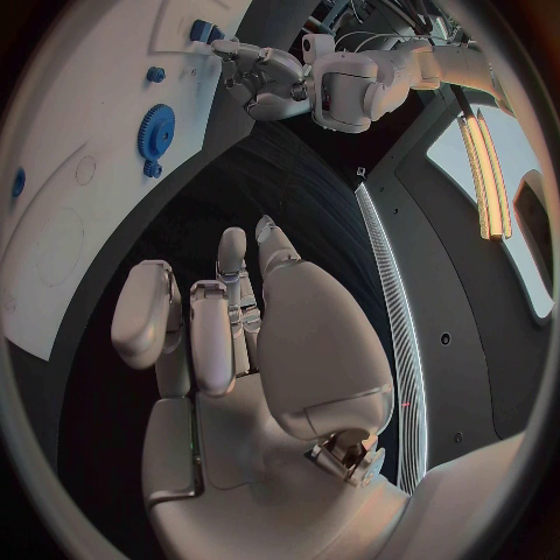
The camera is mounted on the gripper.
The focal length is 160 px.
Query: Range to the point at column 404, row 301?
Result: Approximately 1462 millimetres.
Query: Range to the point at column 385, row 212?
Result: Approximately 1999 millimetres.
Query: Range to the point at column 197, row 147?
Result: Approximately 257 millimetres.
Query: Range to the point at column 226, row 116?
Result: Approximately 307 millimetres.
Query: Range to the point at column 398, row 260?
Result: Approximately 1660 millimetres.
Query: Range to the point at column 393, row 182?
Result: Approximately 1917 millimetres.
